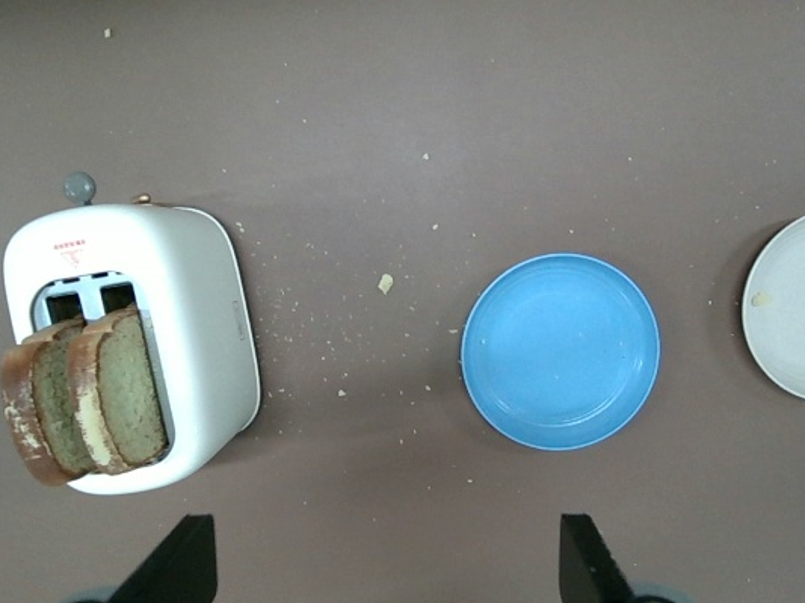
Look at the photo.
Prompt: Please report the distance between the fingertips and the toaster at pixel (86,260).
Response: roughly 36.8 cm

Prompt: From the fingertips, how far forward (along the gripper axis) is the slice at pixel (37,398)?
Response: 20.5 cm.

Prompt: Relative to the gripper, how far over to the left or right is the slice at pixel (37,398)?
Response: My estimate is 23.8 cm to the left.

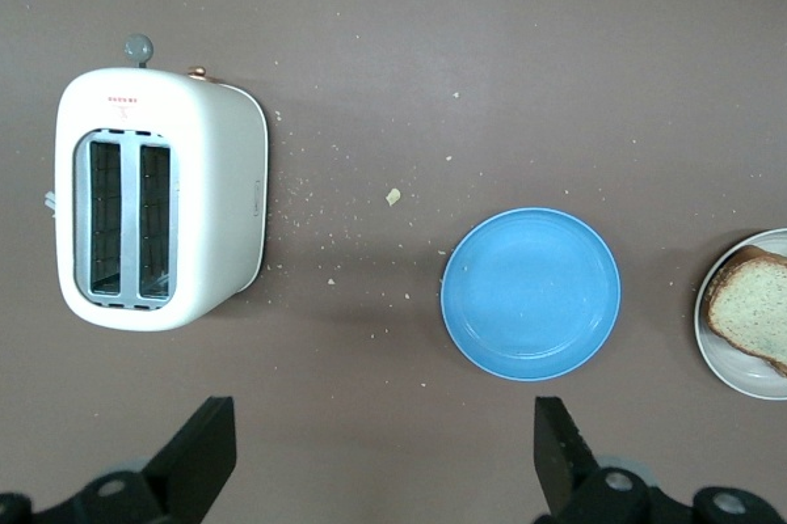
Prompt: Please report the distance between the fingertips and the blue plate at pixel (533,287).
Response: roughly 43.8 cm

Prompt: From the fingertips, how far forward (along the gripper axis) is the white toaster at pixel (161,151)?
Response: 27.4 cm.

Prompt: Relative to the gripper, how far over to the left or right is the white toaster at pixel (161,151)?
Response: My estimate is 20.8 cm to the left.

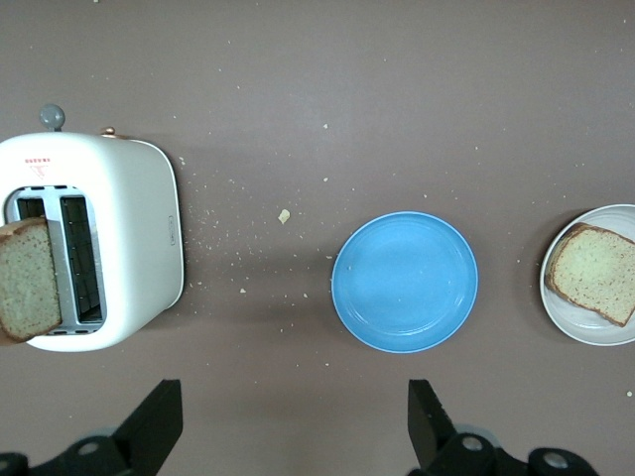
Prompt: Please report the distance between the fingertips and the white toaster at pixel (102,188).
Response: roughly 30.4 cm

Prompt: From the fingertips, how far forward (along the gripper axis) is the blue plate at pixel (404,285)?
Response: 37.4 cm.

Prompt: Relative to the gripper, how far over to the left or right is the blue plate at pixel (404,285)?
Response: My estimate is 12.7 cm to the right.

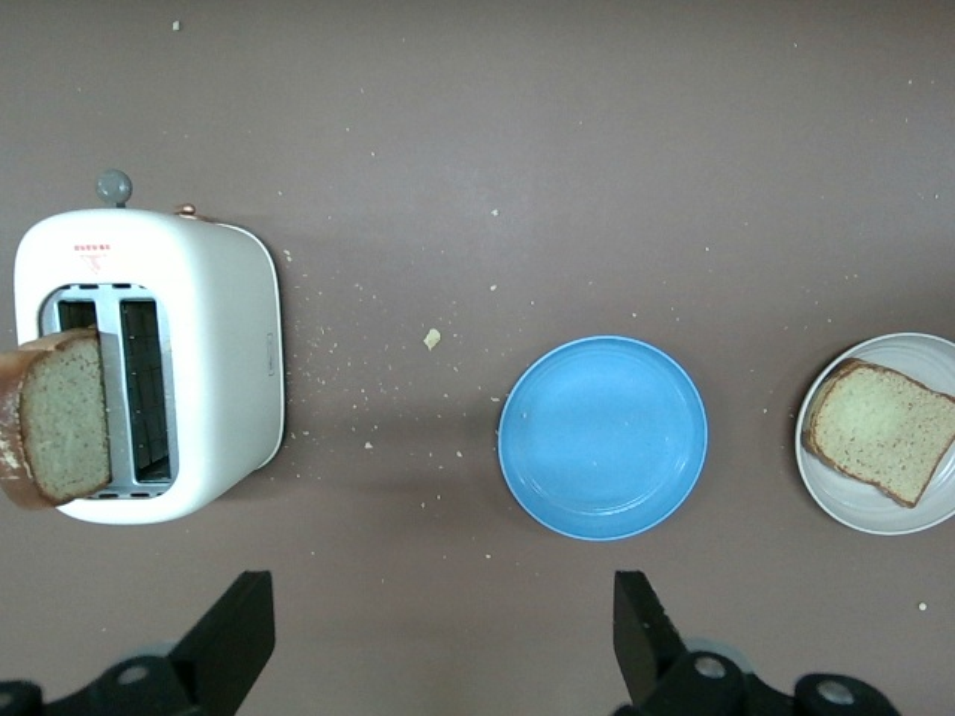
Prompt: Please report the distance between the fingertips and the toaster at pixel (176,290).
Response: roughly 31.6 cm

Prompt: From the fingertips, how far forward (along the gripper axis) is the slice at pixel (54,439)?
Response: 18.4 cm.

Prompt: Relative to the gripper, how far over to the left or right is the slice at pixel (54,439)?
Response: My estimate is 25.0 cm to the left.

